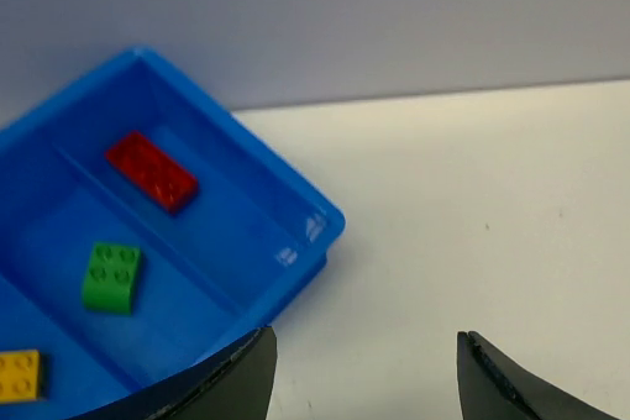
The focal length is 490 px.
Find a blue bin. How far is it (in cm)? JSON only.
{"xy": [299, 236], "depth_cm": 38.9}
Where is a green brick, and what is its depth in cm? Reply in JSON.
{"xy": [113, 277], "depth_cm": 34.3}
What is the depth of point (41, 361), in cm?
32.5
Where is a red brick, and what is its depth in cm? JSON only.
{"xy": [151, 171], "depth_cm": 37.2}
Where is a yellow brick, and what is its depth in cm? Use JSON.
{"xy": [16, 376], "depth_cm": 31.1}
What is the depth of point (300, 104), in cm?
44.6
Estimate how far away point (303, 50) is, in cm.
38.5
